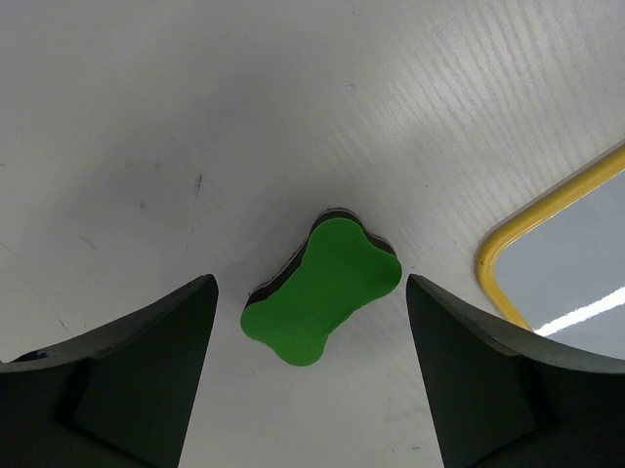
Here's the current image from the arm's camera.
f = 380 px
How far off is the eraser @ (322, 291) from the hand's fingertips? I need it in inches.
0.5 inches.
